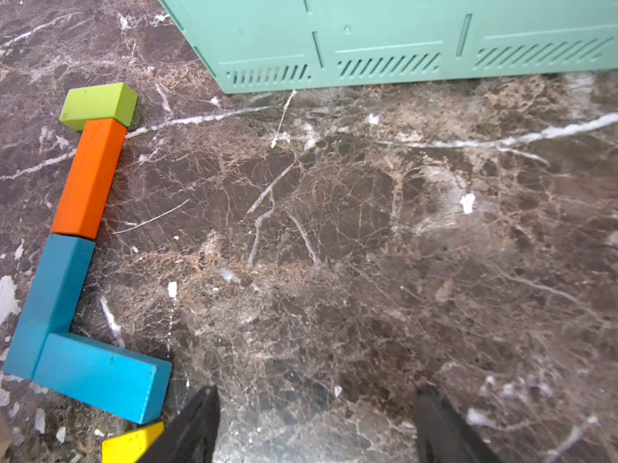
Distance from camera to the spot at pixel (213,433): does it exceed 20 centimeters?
No.

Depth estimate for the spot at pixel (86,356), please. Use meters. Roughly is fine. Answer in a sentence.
The range from the camera to the spot at pixel (86,356) is 0.18 meters.

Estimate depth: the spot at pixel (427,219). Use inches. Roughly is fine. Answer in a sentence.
The distance between the lens and the spot at pixel (427,219) is 6 inches.

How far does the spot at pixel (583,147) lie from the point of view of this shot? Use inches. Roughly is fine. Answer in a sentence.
Relative to the camera, the spot at pixel (583,147) sits at a depth of 6 inches.

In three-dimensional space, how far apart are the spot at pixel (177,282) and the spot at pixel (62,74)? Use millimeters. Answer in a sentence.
The vector from the spot at pixel (177,282) to the spot at pixel (62,74) has a length of 252 millimeters.

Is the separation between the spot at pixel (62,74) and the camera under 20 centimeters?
No.

